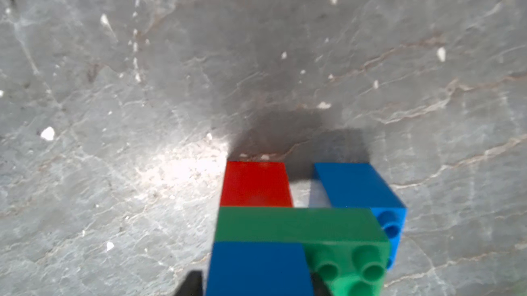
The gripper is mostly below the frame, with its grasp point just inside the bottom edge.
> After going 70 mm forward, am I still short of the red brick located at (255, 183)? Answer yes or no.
No.
